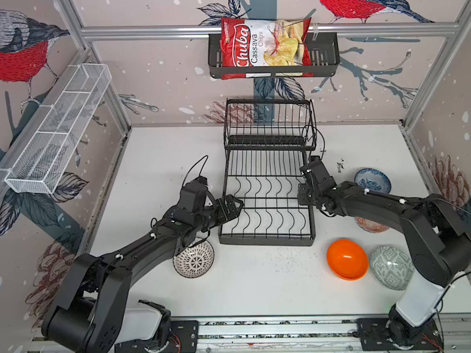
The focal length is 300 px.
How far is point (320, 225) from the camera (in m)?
0.947
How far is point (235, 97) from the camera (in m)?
1.198
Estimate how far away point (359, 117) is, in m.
1.286
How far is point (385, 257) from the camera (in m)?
0.861
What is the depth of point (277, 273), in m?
0.851
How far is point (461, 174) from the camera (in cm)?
96.9
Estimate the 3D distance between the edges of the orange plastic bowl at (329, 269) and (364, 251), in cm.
11.7
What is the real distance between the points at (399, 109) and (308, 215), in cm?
65.4
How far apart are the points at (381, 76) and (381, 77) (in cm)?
0.3
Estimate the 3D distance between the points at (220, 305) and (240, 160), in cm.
48.6
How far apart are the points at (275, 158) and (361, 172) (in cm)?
30.4
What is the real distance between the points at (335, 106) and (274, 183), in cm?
44.4
